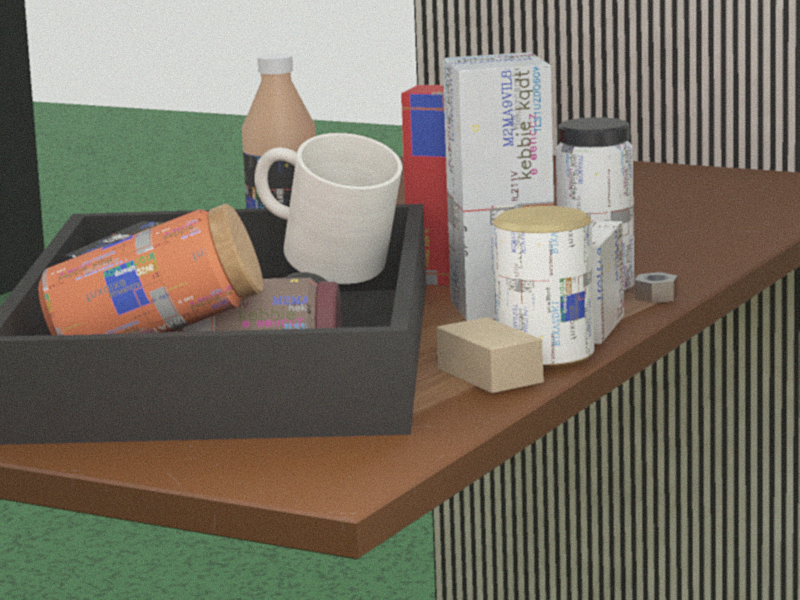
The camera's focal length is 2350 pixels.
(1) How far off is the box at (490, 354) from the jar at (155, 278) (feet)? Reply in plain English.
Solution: I get 0.8 feet.
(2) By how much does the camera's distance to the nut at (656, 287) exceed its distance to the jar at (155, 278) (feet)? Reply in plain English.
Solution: 1.0 feet behind.
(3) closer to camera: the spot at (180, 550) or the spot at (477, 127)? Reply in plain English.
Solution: The spot at (477, 127) is closer to the camera.
